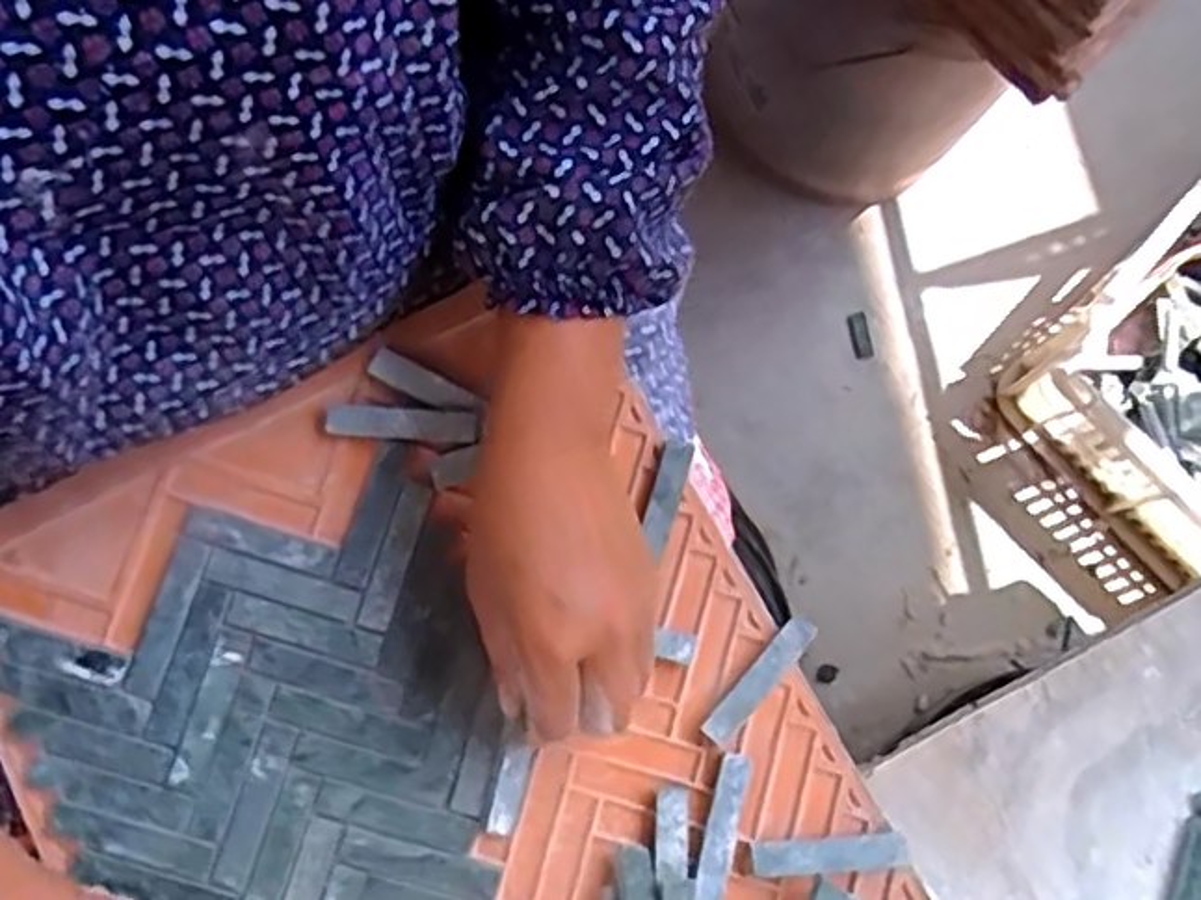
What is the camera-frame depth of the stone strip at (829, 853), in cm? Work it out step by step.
Edges: (750, 863), (906, 848)
Actual span parallel to the image plane ~ 6.3 cm
Span in the image = sqrt((906 - 750)**2 + (863 - 848)**2) = 157 px
Focal length ~ 1060 px
Depth = focal length * actual span / span in the image = 1060 * 6.3 / 157 = 42.5 cm
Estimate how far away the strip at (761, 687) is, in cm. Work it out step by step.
Edges: (808, 621), (710, 741)
Actual span parallel to the image plane ~ 6.5 cm
Span in the image = sqrt((808 - 710)**2 + (741 - 621)**2) = 155 px
Depth = focal length * actual span / span in the image = 1060 * 6.5 / 155 = 44.5 cm
